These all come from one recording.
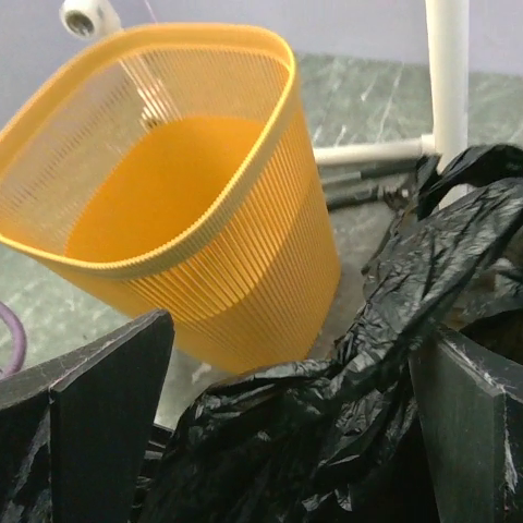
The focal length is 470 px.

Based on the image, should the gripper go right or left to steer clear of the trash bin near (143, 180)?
Right.
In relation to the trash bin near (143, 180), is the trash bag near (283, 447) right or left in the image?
Right.
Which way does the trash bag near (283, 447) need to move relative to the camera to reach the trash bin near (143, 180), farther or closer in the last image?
Farther.
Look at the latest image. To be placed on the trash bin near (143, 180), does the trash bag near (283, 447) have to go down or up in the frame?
Up.
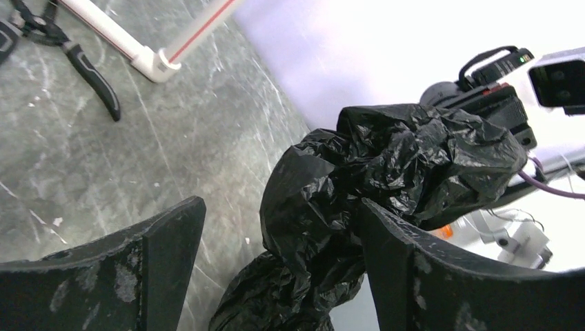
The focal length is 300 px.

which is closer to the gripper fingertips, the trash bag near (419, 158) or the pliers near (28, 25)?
The trash bag.
